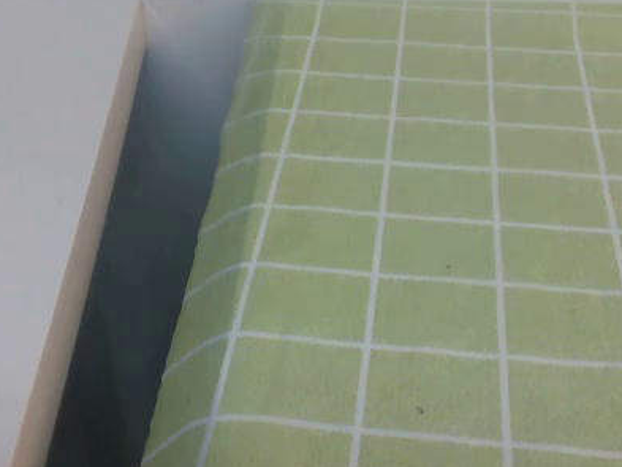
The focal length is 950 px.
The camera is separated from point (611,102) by 50.3 cm.
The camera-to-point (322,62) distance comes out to 53.9 cm.
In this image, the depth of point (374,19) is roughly 58.4 cm.
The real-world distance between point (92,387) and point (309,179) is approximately 36.5 cm.
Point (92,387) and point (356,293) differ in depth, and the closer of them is point (356,293).
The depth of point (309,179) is 44.6 cm.
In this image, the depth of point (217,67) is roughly 64.2 cm.
